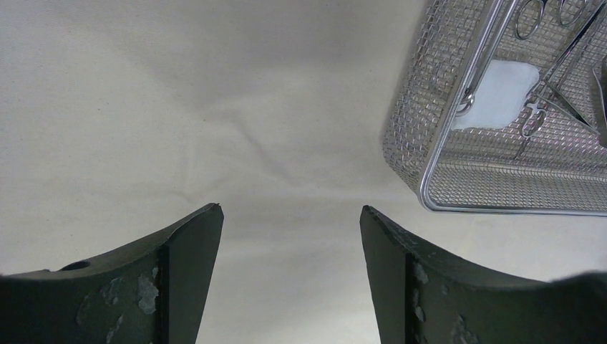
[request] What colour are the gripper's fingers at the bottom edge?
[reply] Black
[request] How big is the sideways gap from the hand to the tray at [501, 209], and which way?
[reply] Right: 15.6cm.
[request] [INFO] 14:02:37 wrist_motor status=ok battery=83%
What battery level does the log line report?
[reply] 83%
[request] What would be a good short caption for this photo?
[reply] Metal tools in a mesh basket
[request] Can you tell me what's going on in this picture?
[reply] A black two-fingered gripper is over a pale, slightly wrinkled surface, with a wire mesh basket holding scissor-like metal tools and a white item at the upper right.
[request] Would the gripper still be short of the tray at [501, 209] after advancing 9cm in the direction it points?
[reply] No.
